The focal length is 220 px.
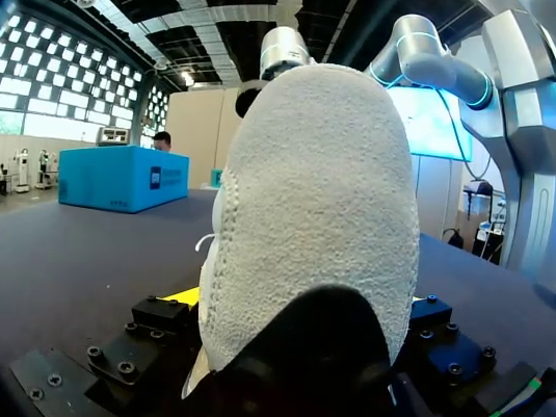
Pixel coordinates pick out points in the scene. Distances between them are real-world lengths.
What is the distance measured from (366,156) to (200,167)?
255.7 centimetres

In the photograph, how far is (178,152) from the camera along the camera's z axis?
2.39m

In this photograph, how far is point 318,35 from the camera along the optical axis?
13.438 ft

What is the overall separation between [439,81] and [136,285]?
654mm

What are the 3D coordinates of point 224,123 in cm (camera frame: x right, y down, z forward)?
(-61.0, -95.6, 230.6)

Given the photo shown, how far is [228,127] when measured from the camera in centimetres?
230.9

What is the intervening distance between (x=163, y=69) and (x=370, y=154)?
7012 mm

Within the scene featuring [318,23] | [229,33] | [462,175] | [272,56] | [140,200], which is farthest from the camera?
[229,33]

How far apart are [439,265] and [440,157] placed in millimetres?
1781

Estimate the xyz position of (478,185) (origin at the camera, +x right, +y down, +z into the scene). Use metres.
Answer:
(2.465, -0.270, 1.859)

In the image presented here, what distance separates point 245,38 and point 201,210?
225.47 inches

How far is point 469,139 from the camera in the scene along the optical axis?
4.184ft

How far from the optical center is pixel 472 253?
1691mm

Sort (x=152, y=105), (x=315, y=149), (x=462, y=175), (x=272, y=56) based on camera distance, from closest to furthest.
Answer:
(x=315, y=149), (x=272, y=56), (x=462, y=175), (x=152, y=105)

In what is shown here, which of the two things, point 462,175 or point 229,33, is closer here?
point 462,175

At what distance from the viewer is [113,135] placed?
2.67 metres

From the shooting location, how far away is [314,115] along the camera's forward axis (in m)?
0.05

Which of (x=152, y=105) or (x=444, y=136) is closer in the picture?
(x=444, y=136)

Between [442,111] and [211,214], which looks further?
[442,111]

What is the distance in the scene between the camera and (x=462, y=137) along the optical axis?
127.8cm

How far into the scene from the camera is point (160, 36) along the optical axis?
371.9 centimetres

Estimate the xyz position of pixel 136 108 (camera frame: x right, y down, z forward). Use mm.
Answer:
(-3952, -2687, 4681)

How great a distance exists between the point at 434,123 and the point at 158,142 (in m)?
2.50
